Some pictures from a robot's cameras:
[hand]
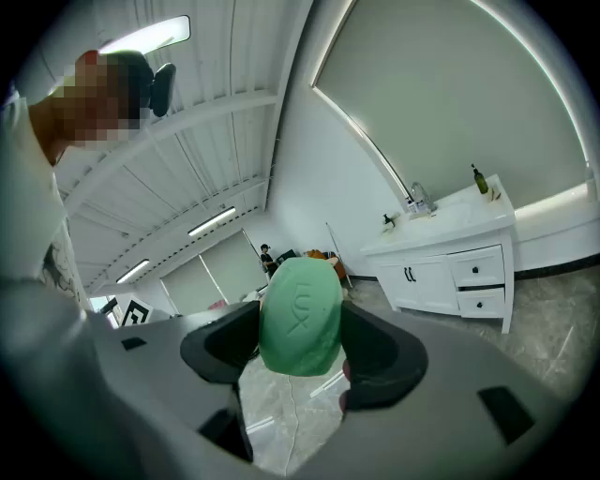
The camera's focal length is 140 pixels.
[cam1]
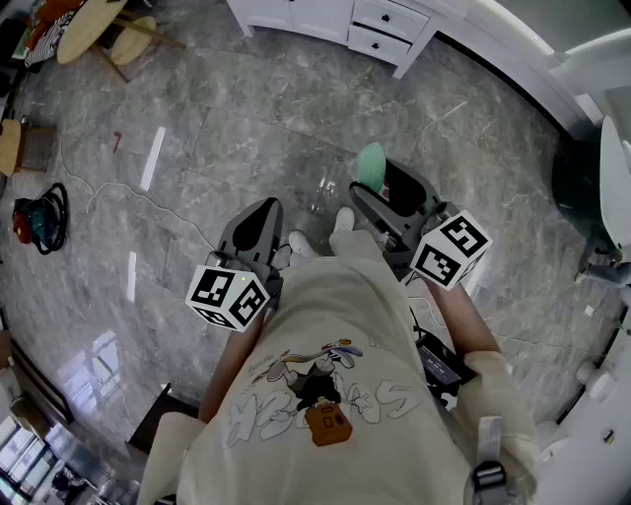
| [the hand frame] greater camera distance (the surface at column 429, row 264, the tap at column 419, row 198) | The tap at column 419, row 198. |
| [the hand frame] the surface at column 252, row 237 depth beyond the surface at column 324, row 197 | 2.61 m. |
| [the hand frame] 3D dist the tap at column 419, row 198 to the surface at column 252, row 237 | 4.51 m. |
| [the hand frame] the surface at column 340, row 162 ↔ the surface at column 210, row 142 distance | 1.80 m. |
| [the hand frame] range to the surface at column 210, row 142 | 1.60 m. |
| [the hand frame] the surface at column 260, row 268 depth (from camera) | 4.55 m. |
